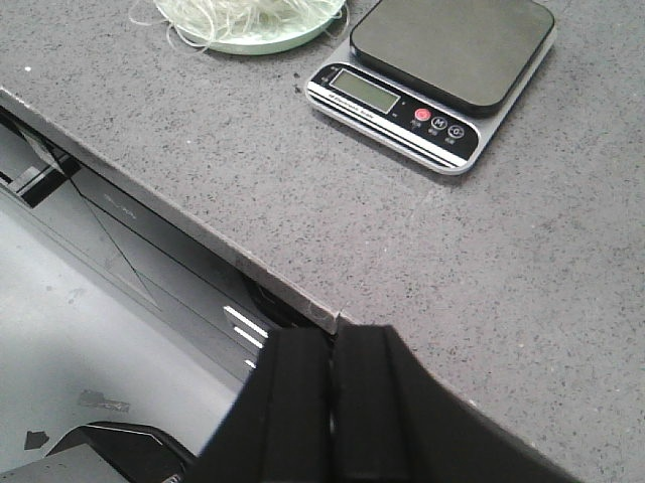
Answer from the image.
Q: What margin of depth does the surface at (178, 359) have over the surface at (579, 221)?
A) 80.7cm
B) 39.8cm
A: A) 80.7cm
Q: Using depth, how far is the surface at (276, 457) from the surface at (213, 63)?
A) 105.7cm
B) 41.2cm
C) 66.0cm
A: B) 41.2cm
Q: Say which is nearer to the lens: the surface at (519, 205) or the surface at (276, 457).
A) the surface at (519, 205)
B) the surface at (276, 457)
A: B) the surface at (276, 457)
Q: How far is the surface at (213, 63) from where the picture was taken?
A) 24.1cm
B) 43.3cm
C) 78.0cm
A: B) 43.3cm
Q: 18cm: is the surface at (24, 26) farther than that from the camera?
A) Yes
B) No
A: A) Yes
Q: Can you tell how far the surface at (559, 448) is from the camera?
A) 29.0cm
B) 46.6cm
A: A) 29.0cm
